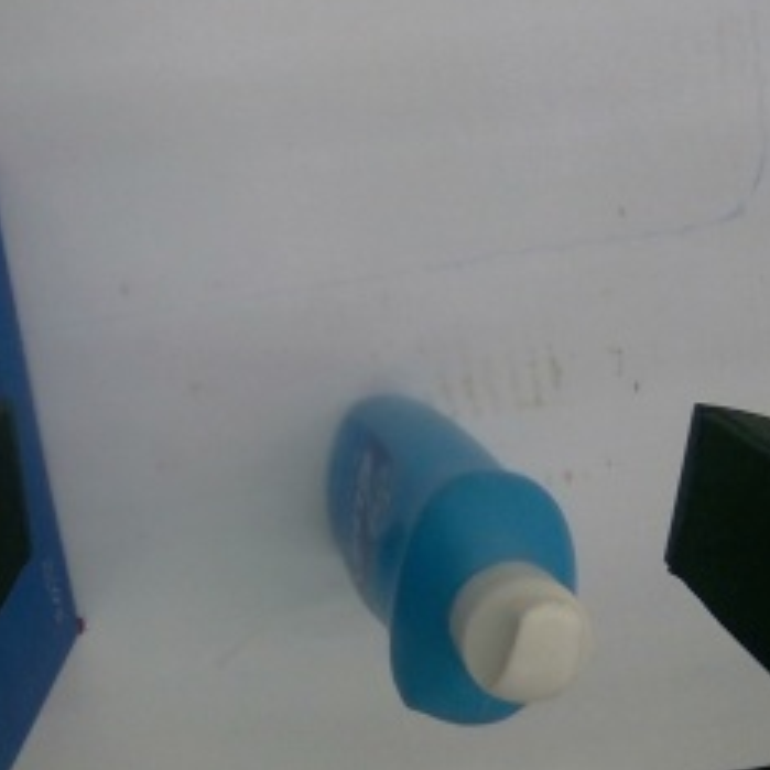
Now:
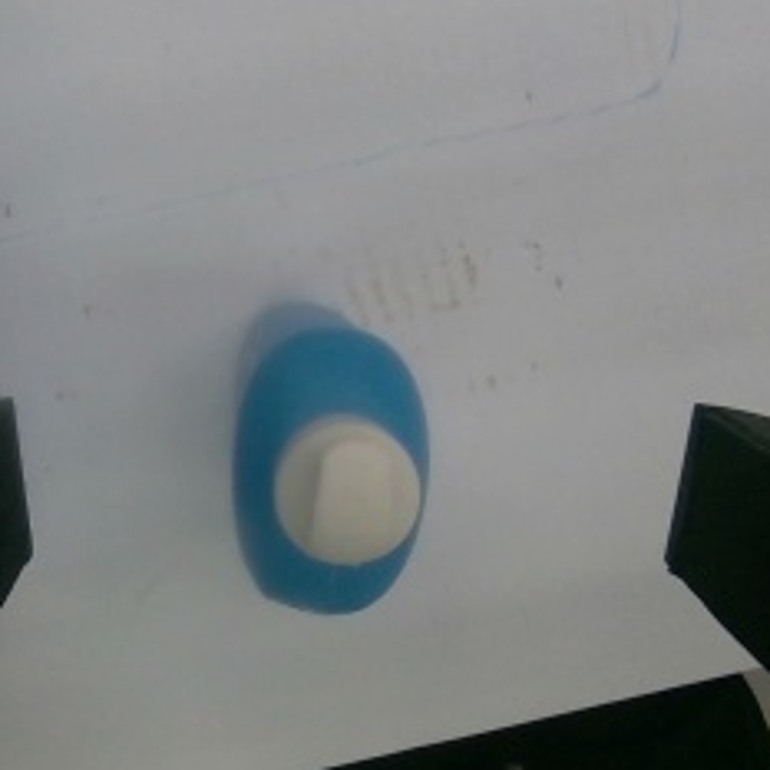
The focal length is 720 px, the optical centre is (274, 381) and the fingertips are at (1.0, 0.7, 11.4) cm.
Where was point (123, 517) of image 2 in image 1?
[213, 586]
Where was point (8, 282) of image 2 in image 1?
[120, 358]
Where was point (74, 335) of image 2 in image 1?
[179, 412]
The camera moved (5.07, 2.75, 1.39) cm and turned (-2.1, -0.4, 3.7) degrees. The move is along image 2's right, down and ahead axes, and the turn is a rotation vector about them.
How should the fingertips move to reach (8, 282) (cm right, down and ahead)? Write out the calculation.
In image 1: (120, 358)
Lens distortion: small
With the camera's turn undone = (120, 358) rotated by (2.1, 0.4, -3.7) degrees = (123, 341)
Parallax in x = 123 - 8 = 115 px
Pixels from centre = 123 - 274 = -151 px
Depth = (focal length * move right - pixels from centre * move ahead) / parallax = (720 * 5.07 - (-151) * 1.39) / 115 = (3650.4 - (-209.89)) / 115 = 3860.29 / 115 = 33.6 cm
Right of the camera = (x - centre x) * depth / focal length = (8 - 274) * 33.6 / 720 = -12.4 cm
Down from the camera = (y - centre y) * depth / focal length = (282 - 381) * 33.6 / 720 = -4.6 cm
From the fingertips = (right, down, depth) - fingertips = (-12.4, -4.6, 33.6) - (1.0, 0.7, 11.4) = (-13.4, -5.3, 22.2) cm
Between the fingers? no
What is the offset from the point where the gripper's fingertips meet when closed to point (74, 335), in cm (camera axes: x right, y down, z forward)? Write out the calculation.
In image 1: (179, 412)
Lens distortion: small
With the camera's turn undone = (179, 412) rotated by (2.1, 0.4, -3.7) degrees = (186, 391)
Parallax in x = 186 - 74 = 112 px
Pixels from centre = 186 - 274 = -88 px
Depth = (focal length * move right - pixels from centre * move ahead) / parallax = (720 * 5.07 - (-88) * 1.39) / 112 = (3650.4 - (-122.32)) / 112 = 3772.72 / 112 = 33.7 cm
Right of the camera = (x - centre x) * depth / focal length = (74 - 274) * 33.7 / 720 = -9.4 cm
Down from the camera = (y - centre y) * depth / focal length = (335 - 381) * 33.7 / 720 = -2.2 cm
From the fingertips = (right, down, depth) - fingertips = (-9.4, -2.2, 33.7) - (1.0, 0.7, 11.4) = (-10.4, -2.9, 22.3) cm
Between the fingers? no
